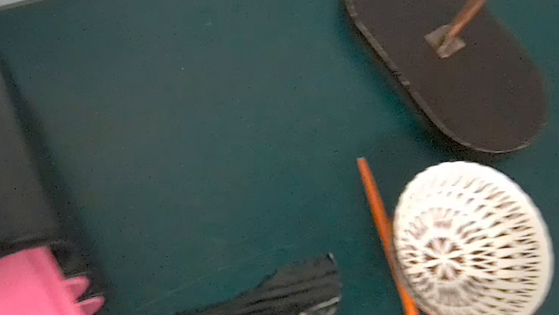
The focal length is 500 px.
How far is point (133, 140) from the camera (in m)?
0.40
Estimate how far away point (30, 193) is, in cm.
21.2
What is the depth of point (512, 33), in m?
0.48
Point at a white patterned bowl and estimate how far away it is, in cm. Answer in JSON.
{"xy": [471, 233], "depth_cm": 38.4}
